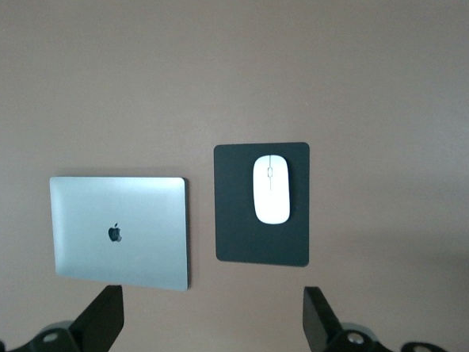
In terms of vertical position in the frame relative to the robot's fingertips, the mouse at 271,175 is further up.
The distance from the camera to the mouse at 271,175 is 19.5 inches.
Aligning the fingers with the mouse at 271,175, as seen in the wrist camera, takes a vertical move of 2.0 inches up.
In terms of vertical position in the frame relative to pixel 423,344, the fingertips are further up.
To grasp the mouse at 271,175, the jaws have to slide right.
